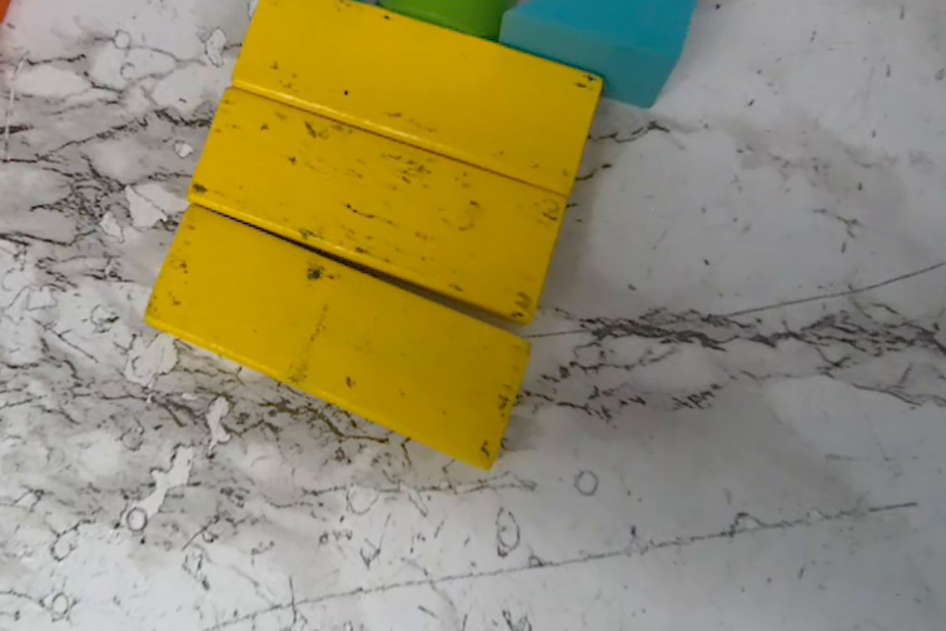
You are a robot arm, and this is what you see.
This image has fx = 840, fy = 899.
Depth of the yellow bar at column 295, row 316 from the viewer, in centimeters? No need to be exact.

20

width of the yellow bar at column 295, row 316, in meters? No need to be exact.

0.03

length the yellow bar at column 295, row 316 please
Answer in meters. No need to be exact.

0.09

